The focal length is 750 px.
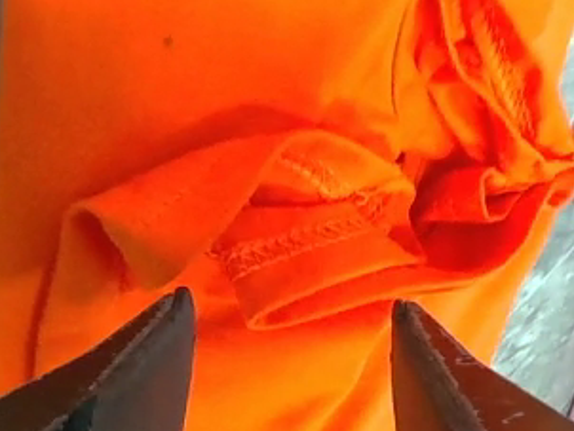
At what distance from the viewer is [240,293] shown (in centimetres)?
17.7

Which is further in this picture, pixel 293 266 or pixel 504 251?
pixel 504 251

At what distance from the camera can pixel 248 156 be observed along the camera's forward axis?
170mm

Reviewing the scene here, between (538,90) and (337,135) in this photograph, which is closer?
(337,135)

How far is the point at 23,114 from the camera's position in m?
0.152

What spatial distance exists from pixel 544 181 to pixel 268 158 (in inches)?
4.57

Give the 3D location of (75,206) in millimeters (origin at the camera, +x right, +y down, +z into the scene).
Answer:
(-43, -2, 154)

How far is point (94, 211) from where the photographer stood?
15.3 centimetres

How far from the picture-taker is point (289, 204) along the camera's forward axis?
0.629 feet

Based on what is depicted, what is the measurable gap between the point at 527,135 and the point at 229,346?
119 mm

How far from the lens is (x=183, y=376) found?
13.7 centimetres

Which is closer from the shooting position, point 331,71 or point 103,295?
point 103,295

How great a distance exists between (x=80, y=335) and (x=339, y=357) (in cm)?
7.5

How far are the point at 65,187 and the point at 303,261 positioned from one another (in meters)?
0.059

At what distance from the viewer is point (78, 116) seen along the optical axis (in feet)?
0.515

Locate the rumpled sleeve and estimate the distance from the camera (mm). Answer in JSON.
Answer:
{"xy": [287, 249], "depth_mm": 185}

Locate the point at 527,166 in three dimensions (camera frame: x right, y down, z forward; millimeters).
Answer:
(78, -16, 239)

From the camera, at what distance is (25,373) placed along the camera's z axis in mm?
181
